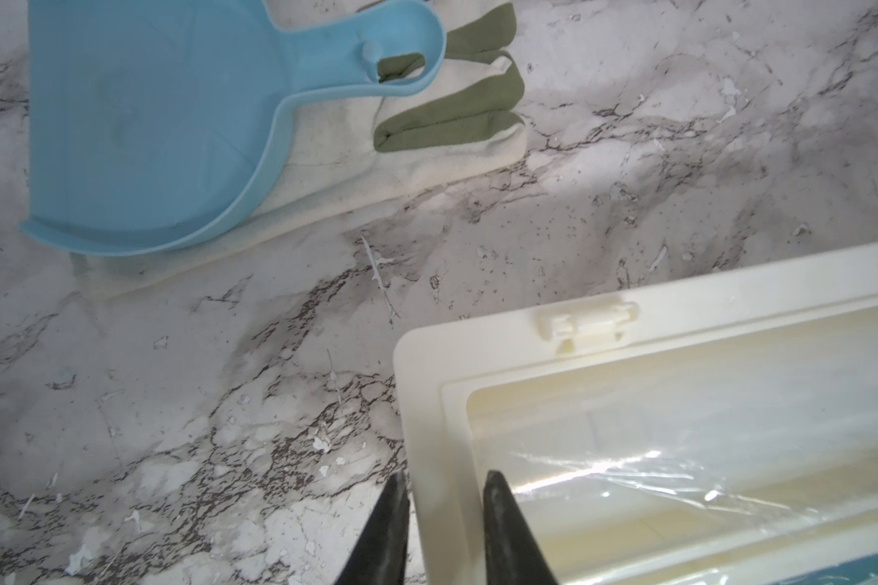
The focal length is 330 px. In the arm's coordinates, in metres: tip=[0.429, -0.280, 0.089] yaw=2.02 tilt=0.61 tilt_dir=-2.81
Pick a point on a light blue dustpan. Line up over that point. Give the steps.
Light blue dustpan: at (170, 86)
Going straight down, the gripper lands at: (438, 486)
Gap right in the image ≈ -0.128 m
Gap up in the image ≈ 0.159 m
Image right, in the arm's axes = (cos(yaw), sin(yaw)) = (cos(2.02), sin(2.02)) = (-0.434, 0.901)
Image up, in the arm's axes = (-sin(yaw), cos(yaw)) = (-0.901, -0.434)
Move = gap right × image right + gap up × image up = -0.128 × (-0.434, 0.901) + 0.159 × (-0.901, -0.434) = (-0.088, -0.184) m
New position = tip + move = (0.429, -0.280) + (-0.088, -0.184) = (0.341, -0.464) m
Length of the move = √((-0.088)² + (-0.184)²) = 0.204 m
Already lined up (within 0.02 m)? 0.204 ≥ 0.02, so no
